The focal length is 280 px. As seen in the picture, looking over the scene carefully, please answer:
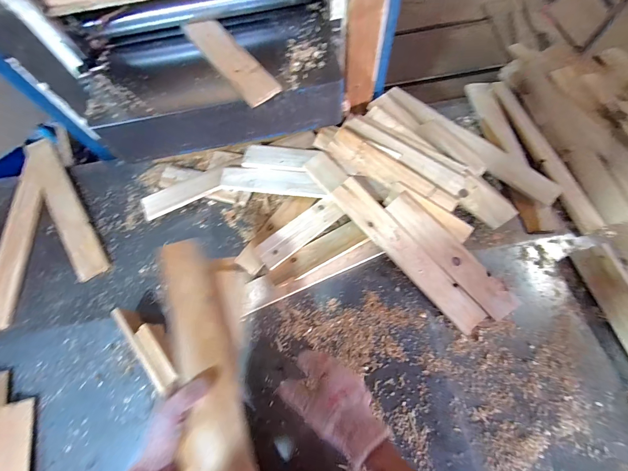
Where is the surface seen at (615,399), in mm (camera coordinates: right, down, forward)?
(606, 329, 556)

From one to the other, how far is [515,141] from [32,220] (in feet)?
4.45

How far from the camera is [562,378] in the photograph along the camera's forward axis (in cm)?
57.6

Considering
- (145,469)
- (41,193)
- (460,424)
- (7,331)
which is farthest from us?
(41,193)

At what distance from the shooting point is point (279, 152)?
0.75 meters

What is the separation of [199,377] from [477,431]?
538 millimetres

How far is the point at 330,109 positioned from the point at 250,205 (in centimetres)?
32.6

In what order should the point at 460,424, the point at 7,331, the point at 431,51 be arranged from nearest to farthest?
the point at 460,424, the point at 7,331, the point at 431,51

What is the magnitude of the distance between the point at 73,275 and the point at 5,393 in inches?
10.69

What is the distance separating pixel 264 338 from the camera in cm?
63.6

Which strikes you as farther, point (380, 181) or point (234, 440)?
point (380, 181)

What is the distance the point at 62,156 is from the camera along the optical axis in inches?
44.41

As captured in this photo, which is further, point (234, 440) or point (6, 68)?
point (6, 68)

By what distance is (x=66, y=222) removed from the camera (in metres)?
0.76

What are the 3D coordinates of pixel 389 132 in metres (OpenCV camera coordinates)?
(0.205, -0.280, 0.755)

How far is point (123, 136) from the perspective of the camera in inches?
22.52

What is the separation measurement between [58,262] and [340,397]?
2.615ft

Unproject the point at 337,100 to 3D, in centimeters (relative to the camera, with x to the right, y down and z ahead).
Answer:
(5.2, -29.1, 59.7)

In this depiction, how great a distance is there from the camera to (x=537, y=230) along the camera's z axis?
692mm

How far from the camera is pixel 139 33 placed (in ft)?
2.07

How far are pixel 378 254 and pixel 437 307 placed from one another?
0.18m

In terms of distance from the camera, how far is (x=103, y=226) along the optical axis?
0.76m

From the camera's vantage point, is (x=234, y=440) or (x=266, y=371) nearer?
(x=234, y=440)
